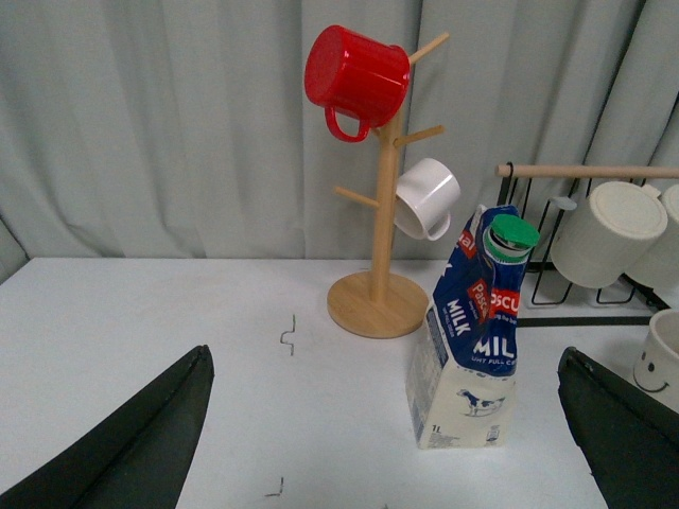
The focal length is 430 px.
Pixel (296, 386) is how far from the camera?
Answer: approx. 0.428 m
Give the depth of pixel (102, 355) relative to the camera.
Answer: approx. 0.463 m
In this photo, does pixel (141, 315) lie less than 0.24 m from the point the shot was taken from? Yes or no?
Answer: no
distance camera pixel (16, 172)
Answer: approx. 0.529 m
What's the depth to pixel (658, 451)?
Answer: approx. 0.072 m
